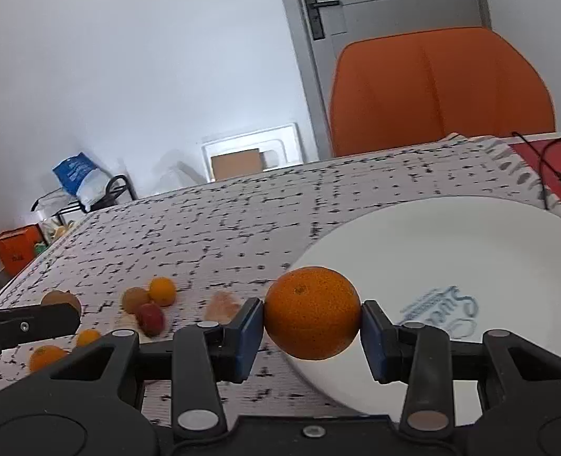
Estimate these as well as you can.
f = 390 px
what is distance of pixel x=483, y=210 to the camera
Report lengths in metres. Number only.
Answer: 0.27
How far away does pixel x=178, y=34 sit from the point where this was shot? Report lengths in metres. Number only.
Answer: 1.61
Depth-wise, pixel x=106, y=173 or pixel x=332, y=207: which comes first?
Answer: pixel x=332, y=207
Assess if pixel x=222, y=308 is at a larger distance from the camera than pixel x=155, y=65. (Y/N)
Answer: N.
